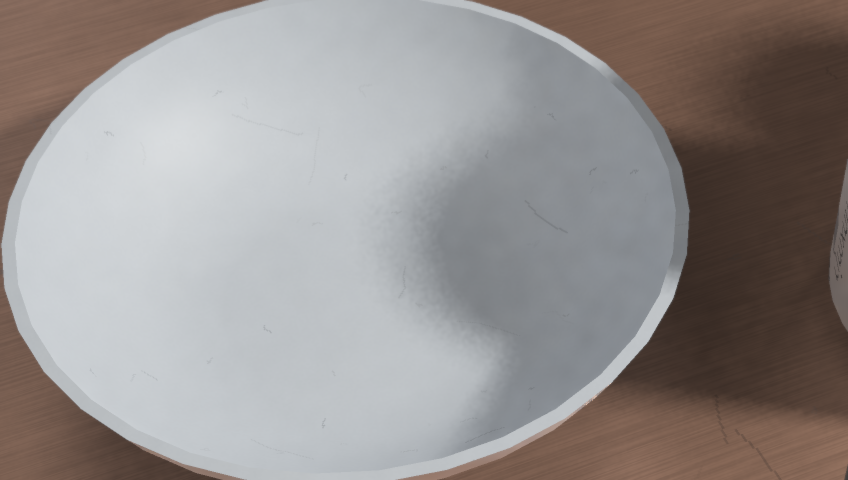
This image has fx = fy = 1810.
Prompt: I want to know how far the bowl at pixel (345,239) is from the camera. (Unit: cm) Round it.
Response: 45

Prompt: which is nearer, the spot at (51,10) or the spot at (249,361)
Response: spot at (249,361)

Prompt: How far away does the spot at (502,241) sit from the point where this was shot (cm)? Round it.
Response: 44

Prompt: Am I right that the spot at (751,37) is closer to the camera than the spot at (543,364), or not?
Response: No

Prompt: How far do you reckon the spot at (51,10) is from the bowl at pixel (345,239) (cm)? Round it.
Response: 13

Prompt: Can you tell if the spot at (505,46) is more than 20 cm away from the camera?
Response: Yes

Prompt: Checking: how far is the spot at (140,35) from my camera right now (cm)? Round it.
Response: 51

Prompt: Estimate the true distance between the spot at (505,46) and the spot at (249,361). (Unit: cm) Round it.
Response: 10

